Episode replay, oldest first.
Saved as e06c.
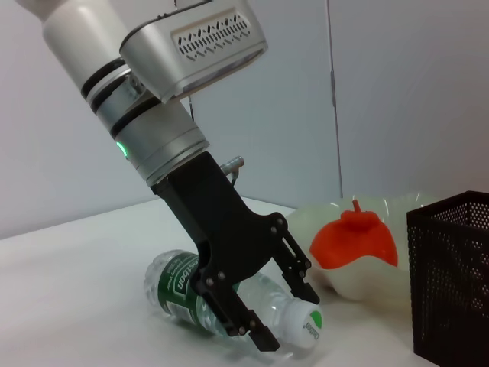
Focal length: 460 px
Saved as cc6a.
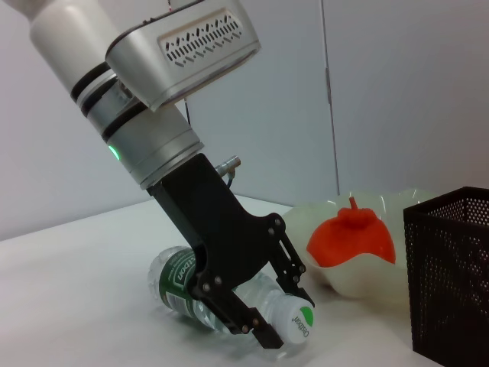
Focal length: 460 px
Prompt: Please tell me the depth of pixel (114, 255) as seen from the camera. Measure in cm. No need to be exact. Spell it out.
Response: sixty-four centimetres

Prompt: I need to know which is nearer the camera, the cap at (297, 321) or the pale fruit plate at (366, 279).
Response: the cap

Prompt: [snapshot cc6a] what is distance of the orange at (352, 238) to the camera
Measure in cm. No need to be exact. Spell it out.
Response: forty-four centimetres

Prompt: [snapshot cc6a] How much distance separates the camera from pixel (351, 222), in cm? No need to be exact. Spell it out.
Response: forty-four centimetres

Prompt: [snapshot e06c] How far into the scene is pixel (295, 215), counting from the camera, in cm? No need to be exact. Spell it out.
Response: fifty-three centimetres

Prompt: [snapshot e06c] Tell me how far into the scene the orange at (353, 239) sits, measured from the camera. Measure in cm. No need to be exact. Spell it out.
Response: forty-four centimetres

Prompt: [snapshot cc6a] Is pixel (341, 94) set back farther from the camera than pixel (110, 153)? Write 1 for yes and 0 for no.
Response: 0

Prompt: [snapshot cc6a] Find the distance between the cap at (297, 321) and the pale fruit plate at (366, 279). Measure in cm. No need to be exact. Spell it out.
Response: ten centimetres

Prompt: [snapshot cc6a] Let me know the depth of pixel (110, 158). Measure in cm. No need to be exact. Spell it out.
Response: eighty-eight centimetres

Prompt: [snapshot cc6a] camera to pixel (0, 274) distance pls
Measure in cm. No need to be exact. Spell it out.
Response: sixty-two centimetres

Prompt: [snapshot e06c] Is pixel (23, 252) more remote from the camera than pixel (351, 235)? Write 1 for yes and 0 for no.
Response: 1

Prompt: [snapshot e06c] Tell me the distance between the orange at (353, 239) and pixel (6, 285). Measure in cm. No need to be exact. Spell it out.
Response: forty-three centimetres

